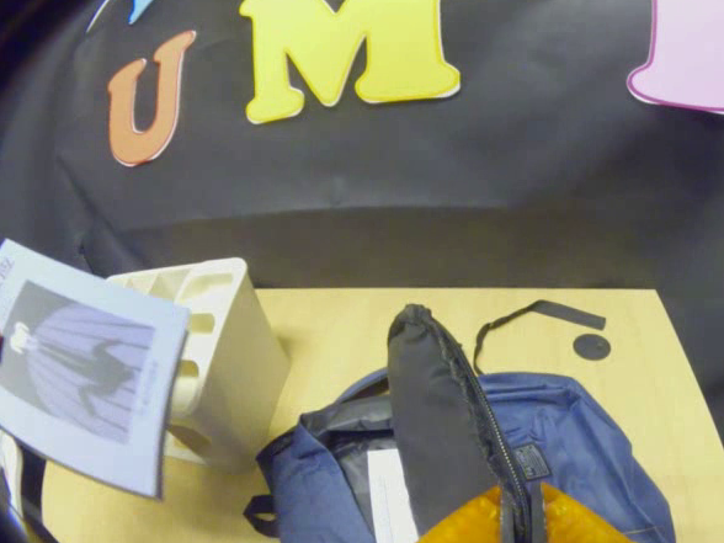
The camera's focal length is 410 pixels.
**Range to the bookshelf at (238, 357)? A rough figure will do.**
Somewhere near 53 cm.

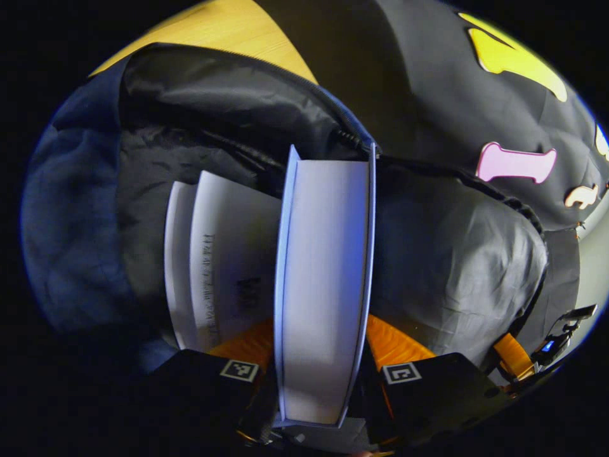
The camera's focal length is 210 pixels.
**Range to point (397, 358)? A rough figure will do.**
Somewhere near 7 cm.

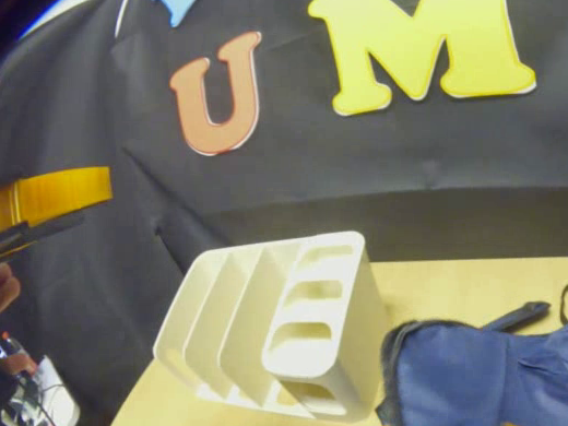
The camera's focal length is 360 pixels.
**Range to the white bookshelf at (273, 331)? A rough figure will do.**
Somewhere near 47 cm.

